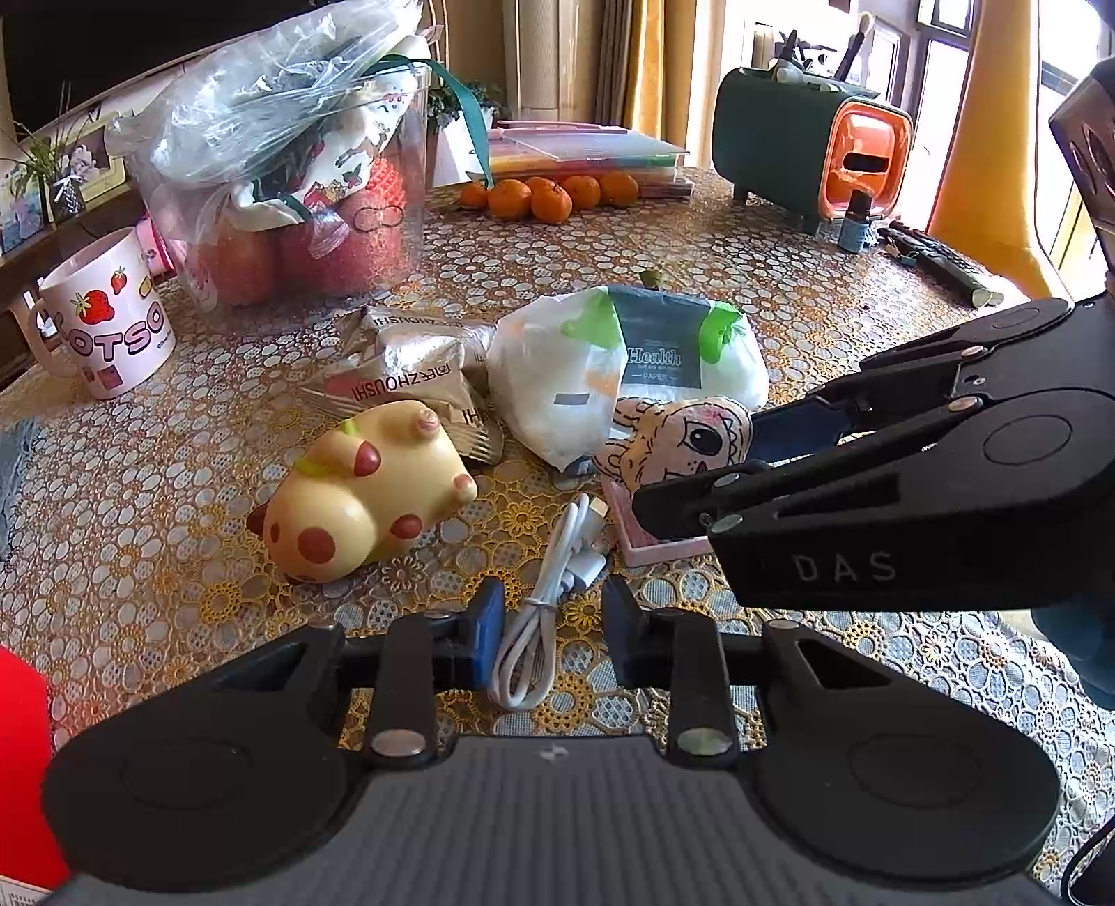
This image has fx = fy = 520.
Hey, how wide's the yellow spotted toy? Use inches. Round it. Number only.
2
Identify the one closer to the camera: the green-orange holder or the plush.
plush
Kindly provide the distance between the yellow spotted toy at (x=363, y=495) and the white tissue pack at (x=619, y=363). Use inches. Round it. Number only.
4
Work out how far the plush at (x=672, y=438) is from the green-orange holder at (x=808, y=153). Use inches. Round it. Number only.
14
